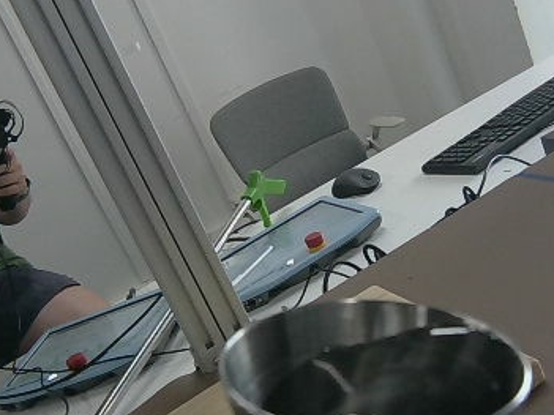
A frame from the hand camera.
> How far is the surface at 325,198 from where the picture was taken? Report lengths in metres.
1.33
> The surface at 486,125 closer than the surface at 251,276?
Nope.
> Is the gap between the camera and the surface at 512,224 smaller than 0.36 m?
Nope.
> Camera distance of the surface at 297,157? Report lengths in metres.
2.40
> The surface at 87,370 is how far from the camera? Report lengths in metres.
1.07
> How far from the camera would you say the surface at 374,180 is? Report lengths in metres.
1.37
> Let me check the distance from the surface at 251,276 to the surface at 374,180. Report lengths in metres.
0.36
